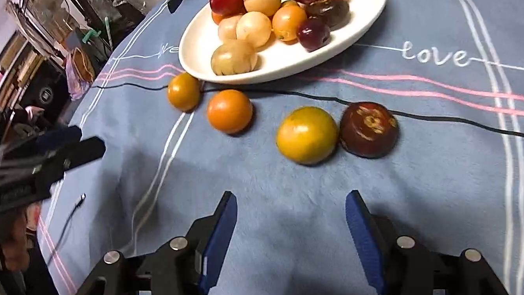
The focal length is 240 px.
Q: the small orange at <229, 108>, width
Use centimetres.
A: Just about 3.8 cm.
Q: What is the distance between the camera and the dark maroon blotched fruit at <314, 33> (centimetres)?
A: Roughly 20.3 cm.
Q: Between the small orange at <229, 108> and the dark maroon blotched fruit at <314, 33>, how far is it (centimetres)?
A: Around 10.0 cm, point to point.
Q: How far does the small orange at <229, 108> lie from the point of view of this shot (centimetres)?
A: Estimated at 18.9 cm.
